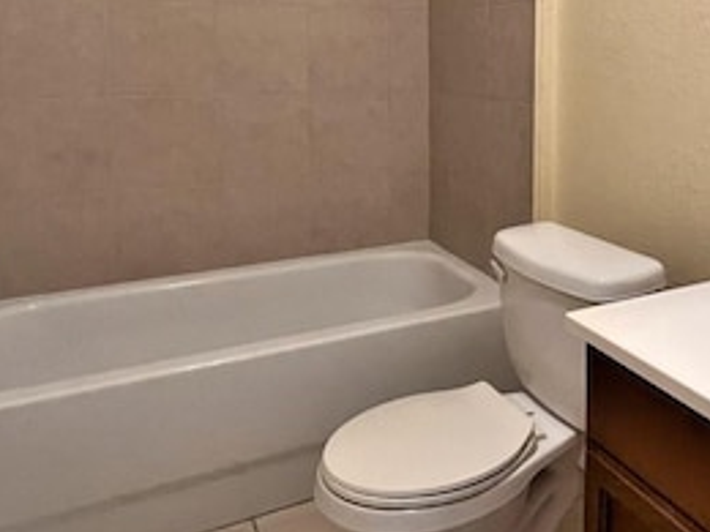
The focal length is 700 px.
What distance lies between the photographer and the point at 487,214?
88.3 inches

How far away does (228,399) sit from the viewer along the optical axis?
1.90 m

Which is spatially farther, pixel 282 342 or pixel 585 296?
pixel 282 342

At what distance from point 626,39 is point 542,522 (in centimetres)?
109

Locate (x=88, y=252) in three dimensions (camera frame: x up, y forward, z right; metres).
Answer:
(0.08, 2.44, -0.75)

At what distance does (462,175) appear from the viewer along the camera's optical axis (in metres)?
2.38

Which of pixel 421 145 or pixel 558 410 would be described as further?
pixel 421 145

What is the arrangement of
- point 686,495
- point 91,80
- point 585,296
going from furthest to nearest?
point 91,80, point 585,296, point 686,495

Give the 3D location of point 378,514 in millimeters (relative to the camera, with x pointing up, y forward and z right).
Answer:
(-412, 1349, 67)

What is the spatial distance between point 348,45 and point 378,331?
1.06m

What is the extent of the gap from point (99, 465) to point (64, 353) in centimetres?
62

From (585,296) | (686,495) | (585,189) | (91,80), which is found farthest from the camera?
(91,80)

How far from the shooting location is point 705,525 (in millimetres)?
832

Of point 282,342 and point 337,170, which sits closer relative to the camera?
point 282,342

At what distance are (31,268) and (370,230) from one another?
1.01 meters

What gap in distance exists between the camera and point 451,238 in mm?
2536

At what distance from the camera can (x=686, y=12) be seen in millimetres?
1266

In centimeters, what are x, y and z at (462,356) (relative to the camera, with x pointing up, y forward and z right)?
(-24, 205, 33)

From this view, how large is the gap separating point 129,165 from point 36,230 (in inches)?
11.8

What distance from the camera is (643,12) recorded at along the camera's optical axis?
140 cm

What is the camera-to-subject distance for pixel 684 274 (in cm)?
143

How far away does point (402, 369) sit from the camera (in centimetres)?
200

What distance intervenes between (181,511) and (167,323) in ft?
2.16
